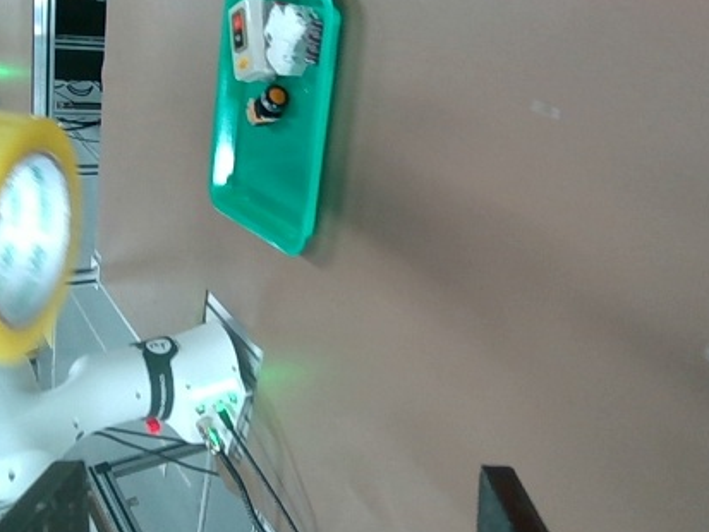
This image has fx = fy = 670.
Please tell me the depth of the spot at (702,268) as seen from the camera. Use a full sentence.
Measured from the camera, the spot at (702,268) is 48.7 centimetres away.
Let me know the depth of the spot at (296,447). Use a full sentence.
Looking through the camera, the spot at (296,447) is about 96.7 centimetres away.
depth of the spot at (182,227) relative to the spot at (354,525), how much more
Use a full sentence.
The distance from the camera to the spot at (182,227) minus the distance to the spot at (354,525) comes out to 31.7 centimetres.
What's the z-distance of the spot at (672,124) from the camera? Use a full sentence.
The spot at (672,124) sits 49.0 centimetres from the camera.
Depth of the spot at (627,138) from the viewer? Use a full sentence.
The range from the camera to the spot at (627,138) is 51.9 centimetres.
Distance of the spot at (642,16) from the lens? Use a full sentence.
From the lens, the spot at (642,16) is about 49.5 centimetres away.
